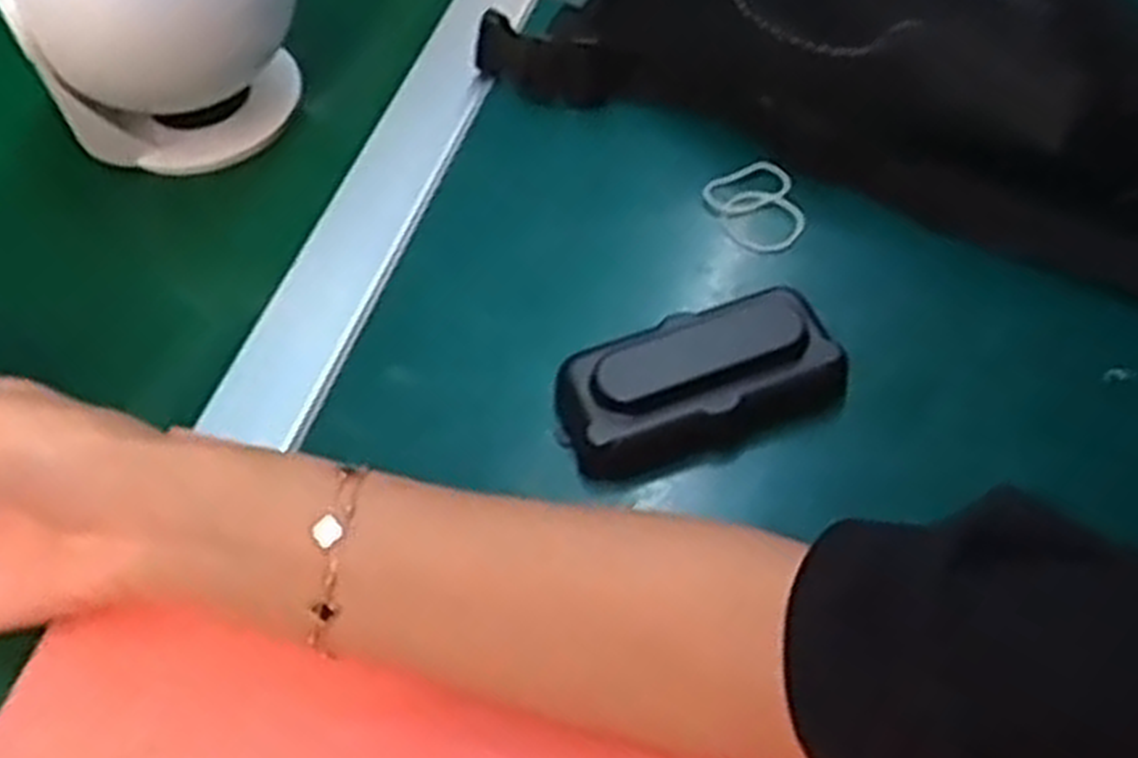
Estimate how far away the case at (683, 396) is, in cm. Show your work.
Edge pixels: (561, 432), (835, 341)
True span ≈ 11.0 cm
Apparent span = √((835 - 561)² + (432 - 341)²) = 289 px
Focal length ≈ 1160 px
Distance = focal length × true span / apparent span = 1160 × 11.0 / 289 = 44.2 cm
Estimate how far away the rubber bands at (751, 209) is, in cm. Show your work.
Edge pixels: (743, 167), (778, 254)
True span ≈ 4.2 cm
Apparent span = √((778 - 743)² + (254 - 167)²) = 94 px
Distance = focal length × true span / apparent span = 1160 × 4.2 / 94 = 51.8 cm
